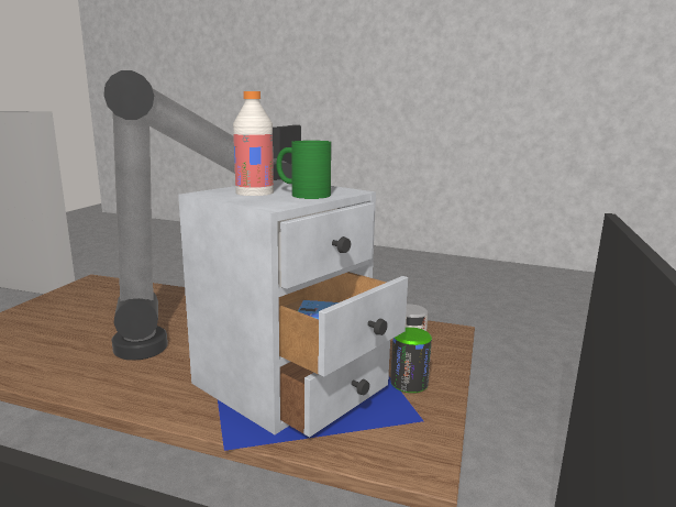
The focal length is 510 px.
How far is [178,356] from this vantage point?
1.113 meters

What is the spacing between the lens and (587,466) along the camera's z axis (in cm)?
108.9

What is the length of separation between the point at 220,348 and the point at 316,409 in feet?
0.696

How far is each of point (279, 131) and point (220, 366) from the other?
1.520 metres

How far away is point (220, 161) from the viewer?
3.543 ft

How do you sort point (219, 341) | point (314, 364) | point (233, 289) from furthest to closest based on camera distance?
point (219, 341)
point (233, 289)
point (314, 364)

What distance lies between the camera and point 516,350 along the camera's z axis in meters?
2.782

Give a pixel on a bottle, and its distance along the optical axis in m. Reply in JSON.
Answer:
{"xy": [253, 149], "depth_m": 0.875}

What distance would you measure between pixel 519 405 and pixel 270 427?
1710 mm

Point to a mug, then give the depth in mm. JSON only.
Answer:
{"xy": [308, 168], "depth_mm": 862}

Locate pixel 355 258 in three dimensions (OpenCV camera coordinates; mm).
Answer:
(29, 10, 923)

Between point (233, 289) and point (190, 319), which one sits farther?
point (190, 319)

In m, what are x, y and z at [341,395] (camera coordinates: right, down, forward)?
(0.003, 0.245, 0.883)

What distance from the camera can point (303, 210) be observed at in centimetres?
81.0

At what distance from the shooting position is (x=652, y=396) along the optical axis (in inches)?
29.87

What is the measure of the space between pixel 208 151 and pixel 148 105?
0.490 feet

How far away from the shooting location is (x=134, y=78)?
0.949 m

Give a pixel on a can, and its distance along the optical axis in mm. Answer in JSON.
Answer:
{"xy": [411, 360], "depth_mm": 981}

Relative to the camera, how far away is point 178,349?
3.768 ft

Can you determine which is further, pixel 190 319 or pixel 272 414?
pixel 190 319
